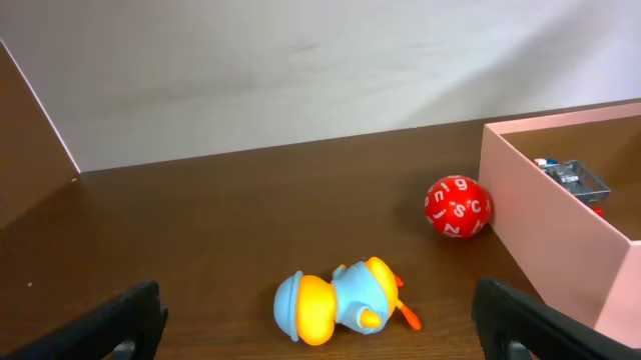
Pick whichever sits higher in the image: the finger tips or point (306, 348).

the finger tips

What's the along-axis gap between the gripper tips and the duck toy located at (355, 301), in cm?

11.2 cm

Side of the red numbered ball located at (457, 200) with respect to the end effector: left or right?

right

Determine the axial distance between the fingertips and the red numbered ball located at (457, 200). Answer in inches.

8.2 in

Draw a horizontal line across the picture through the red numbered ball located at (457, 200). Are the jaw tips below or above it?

below

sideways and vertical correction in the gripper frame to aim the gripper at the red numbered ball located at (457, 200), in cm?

13.3 cm to the right, then 8.5 cm down

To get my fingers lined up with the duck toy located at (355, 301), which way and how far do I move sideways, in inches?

1.0 in to the right

